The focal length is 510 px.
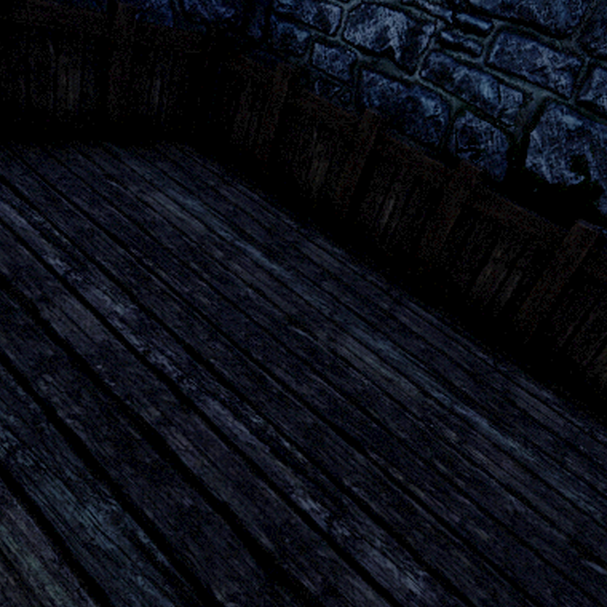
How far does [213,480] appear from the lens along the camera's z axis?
84.4 inches

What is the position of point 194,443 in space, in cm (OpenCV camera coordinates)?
(-47, 61, 227)

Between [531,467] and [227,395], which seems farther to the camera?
[531,467]

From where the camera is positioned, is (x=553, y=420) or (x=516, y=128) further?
(x=516, y=128)

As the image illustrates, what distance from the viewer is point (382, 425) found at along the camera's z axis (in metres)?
2.73

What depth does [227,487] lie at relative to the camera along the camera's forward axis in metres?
2.13

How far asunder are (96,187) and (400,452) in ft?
9.61

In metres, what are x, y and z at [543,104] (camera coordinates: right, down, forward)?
(1.76, -1.44, 3.59)

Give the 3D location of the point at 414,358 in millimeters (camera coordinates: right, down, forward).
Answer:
(751, 372, 3334)

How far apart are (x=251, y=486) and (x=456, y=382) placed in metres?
1.65

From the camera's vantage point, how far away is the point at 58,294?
2.84 m

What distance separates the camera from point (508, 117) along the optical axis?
148 inches

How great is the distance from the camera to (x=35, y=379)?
233 cm

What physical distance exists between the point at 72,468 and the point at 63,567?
390mm

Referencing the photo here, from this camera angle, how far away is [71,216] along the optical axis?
3.52 metres

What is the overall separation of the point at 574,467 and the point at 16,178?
4082 millimetres

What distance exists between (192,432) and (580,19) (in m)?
3.57

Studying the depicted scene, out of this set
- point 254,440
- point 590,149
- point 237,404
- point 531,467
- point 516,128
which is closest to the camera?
point 254,440

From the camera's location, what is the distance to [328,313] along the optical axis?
11.4ft

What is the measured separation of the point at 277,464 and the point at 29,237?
205 centimetres

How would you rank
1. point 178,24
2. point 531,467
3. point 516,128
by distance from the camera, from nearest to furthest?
point 531,467
point 516,128
point 178,24

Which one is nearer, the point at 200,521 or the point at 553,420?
the point at 200,521

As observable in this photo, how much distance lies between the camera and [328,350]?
3125mm
